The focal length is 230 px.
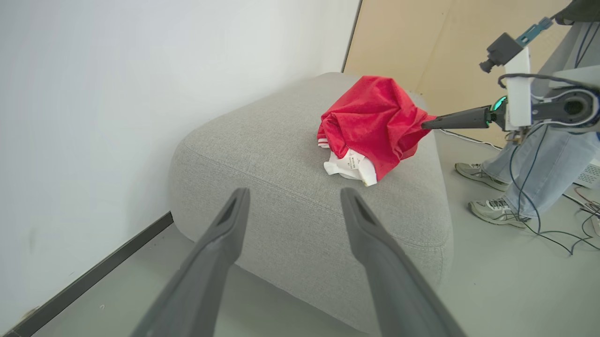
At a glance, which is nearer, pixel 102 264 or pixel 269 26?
pixel 102 264

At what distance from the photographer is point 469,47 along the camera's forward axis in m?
1.339

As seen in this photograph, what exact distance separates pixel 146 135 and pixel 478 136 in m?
1.961

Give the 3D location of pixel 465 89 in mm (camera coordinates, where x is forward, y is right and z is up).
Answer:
(1447, 1072, 470)

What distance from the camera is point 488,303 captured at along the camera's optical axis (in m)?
0.618

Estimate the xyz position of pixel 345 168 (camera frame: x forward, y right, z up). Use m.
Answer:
(0.365, 0.074, -0.011)

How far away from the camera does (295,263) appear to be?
387mm

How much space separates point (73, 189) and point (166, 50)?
31.2cm

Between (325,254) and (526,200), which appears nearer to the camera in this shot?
(325,254)

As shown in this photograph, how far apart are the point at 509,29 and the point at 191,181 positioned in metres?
1.769

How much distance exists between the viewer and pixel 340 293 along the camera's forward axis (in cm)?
38.0

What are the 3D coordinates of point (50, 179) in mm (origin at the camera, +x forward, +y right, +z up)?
(356, -407, -29)

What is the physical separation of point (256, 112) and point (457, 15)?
1477mm

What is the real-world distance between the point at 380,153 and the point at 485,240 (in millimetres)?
792

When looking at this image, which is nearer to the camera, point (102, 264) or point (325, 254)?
point (325, 254)

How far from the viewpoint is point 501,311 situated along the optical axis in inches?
23.73

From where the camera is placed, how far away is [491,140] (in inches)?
62.20

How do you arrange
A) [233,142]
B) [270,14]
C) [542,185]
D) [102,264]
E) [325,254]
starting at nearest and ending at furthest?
1. [325,254]
2. [233,142]
3. [102,264]
4. [270,14]
5. [542,185]

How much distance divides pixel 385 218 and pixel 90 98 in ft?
1.679

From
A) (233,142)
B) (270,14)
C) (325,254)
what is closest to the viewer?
(325,254)

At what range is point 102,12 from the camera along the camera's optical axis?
0.333m

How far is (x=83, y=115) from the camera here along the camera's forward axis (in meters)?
0.366

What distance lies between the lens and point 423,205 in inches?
14.44
